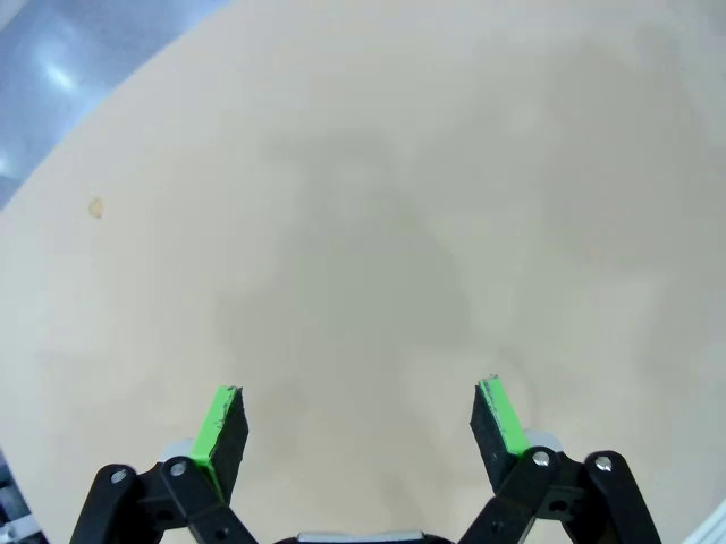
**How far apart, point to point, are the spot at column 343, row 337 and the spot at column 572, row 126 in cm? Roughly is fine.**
22

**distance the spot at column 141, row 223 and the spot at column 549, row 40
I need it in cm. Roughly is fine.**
35

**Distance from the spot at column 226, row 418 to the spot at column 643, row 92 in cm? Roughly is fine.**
35

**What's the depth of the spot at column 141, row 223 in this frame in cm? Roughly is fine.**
28

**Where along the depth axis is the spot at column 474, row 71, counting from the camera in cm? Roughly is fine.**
26

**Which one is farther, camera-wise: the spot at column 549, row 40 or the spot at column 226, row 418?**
spot at column 549, row 40

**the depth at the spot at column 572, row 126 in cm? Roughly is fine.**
25

